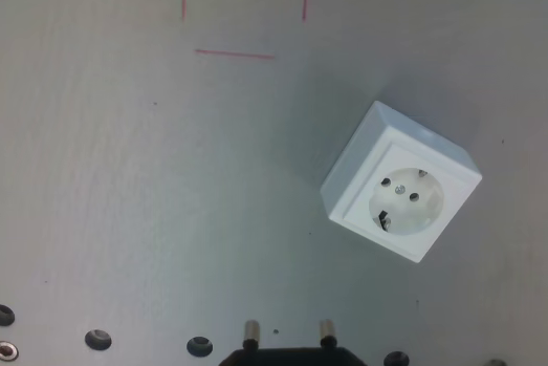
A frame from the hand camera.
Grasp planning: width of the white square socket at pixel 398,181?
Around 75 mm across.
